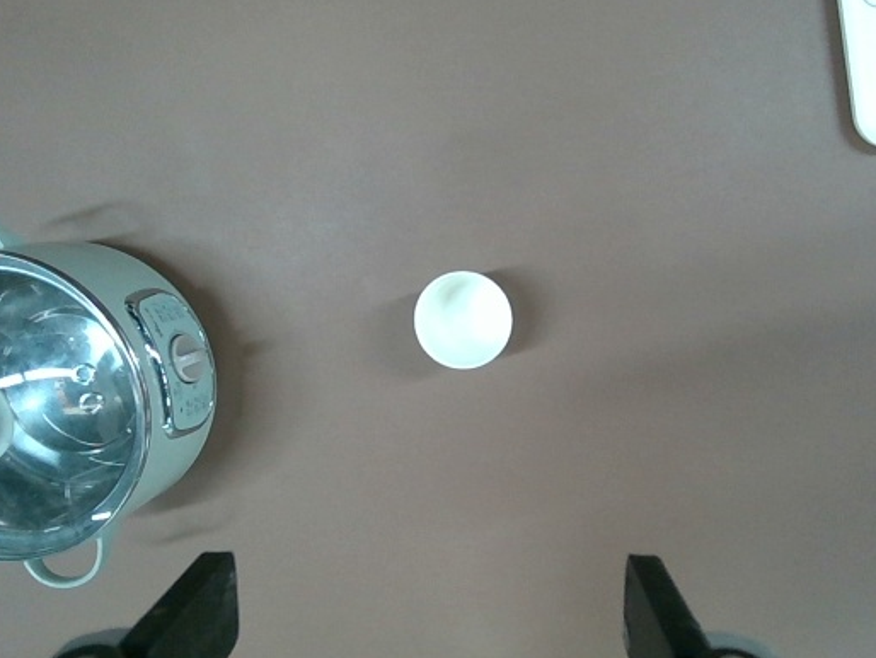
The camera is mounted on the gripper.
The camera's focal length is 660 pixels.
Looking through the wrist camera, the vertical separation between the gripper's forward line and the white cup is 5.2 cm up.
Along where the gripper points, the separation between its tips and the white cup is 40.1 cm.
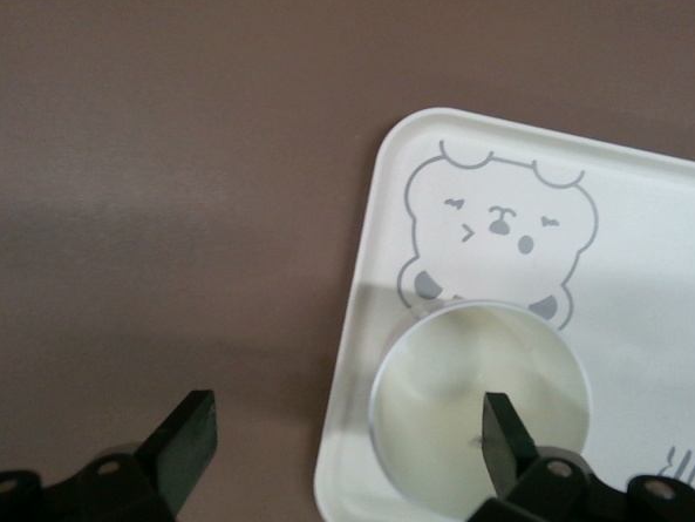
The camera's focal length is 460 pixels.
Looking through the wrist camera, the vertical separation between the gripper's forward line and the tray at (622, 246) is 5.4 cm up.
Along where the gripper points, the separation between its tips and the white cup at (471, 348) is 6.8 cm.
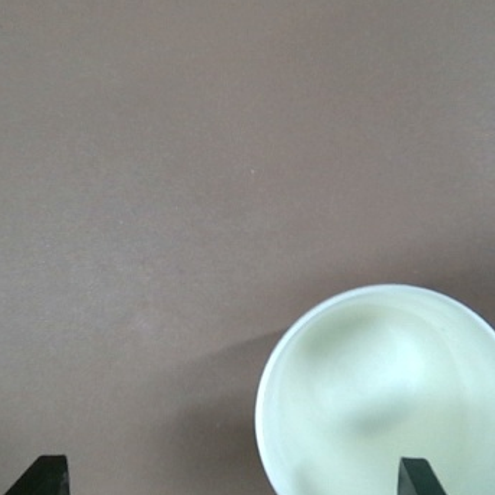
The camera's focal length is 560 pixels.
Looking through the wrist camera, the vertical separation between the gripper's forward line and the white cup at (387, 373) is 1.8 cm up.
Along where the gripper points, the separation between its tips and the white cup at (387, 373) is 6.4 cm.
